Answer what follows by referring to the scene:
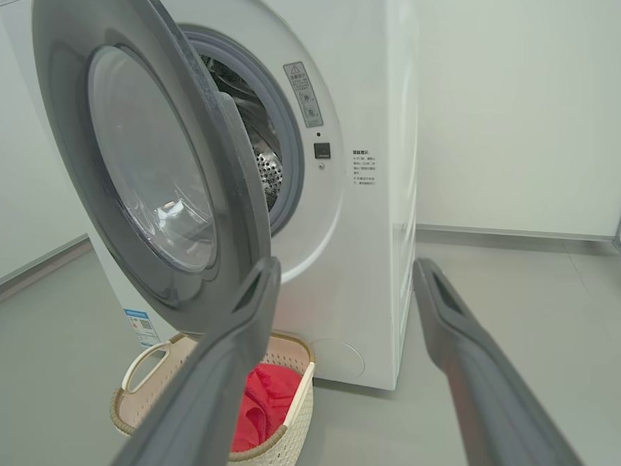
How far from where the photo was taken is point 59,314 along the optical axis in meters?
1.072

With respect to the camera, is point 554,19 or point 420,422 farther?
point 554,19

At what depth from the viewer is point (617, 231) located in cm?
92.3

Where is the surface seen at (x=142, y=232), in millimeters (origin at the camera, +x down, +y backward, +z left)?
(0, -625, 297)

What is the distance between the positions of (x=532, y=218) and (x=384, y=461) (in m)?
0.853

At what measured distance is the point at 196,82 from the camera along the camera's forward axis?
27.9 centimetres

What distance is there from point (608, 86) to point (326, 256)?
2.872ft

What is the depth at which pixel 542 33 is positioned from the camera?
0.836 m

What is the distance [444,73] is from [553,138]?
1.137 feet

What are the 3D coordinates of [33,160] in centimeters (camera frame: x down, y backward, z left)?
(-23.8, -120.1, 92.3)

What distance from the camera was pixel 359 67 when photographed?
41.3 centimetres

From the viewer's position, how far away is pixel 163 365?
2.033 feet

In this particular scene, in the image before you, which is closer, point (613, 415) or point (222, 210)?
point (222, 210)

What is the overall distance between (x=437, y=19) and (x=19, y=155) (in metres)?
1.330

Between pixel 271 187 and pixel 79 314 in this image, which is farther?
pixel 79 314

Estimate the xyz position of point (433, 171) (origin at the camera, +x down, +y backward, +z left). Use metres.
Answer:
(-0.192, -1.069, -0.384)

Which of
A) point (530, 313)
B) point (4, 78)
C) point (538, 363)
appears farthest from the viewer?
point (4, 78)

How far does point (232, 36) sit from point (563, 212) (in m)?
1.003

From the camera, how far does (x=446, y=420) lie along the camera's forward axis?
56.4 centimetres

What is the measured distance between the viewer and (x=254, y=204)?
0.312m

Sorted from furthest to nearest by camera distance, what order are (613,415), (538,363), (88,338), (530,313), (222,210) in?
(88,338) → (530,313) → (538,363) → (613,415) → (222,210)

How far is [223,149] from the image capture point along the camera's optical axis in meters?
0.291

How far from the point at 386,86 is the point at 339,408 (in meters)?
0.555
